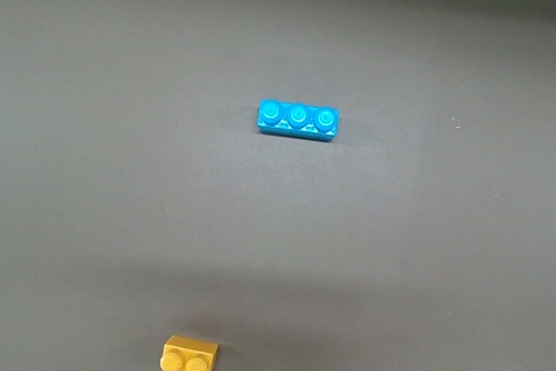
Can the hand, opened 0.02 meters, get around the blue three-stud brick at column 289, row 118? no
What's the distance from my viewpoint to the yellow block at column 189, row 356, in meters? 0.52 meters
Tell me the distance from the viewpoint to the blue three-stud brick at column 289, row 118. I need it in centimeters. 49 centimeters
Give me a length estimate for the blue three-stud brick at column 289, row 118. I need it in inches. 4 inches
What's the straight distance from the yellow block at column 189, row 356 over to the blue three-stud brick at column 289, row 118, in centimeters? 31 centimeters
